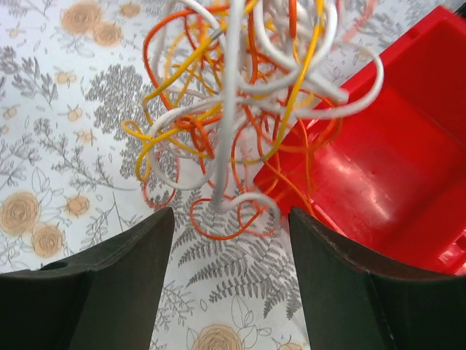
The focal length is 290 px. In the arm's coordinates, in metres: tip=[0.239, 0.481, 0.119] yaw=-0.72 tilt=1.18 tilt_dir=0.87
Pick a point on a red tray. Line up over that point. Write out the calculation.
Red tray: pixel (390, 178)
Where the gripper would land: (239, 236)
Offset right in the image ≈ 0.132 m
Offset up in the image ≈ 0.047 m
Image right, in the arm's axes = (cos(yaw), sin(yaw)) = (cos(-0.72), sin(-0.72)) = (0.752, -0.659)
Image up, in the arm's axes = (-sin(yaw), cos(yaw)) = (0.659, 0.752)
Move = offset right × image right + offset up × image up = 0.132 × (0.752, -0.659) + 0.047 × (0.659, 0.752) = (0.130, -0.052) m
New position = tip + move = (0.239, 0.481) + (0.130, -0.052) = (0.369, 0.429) m
Length of the move = √(0.130² + (-0.052)²) = 0.140 m
Already lined up (within 0.02 m)? 0.140 ≥ 0.02, so no
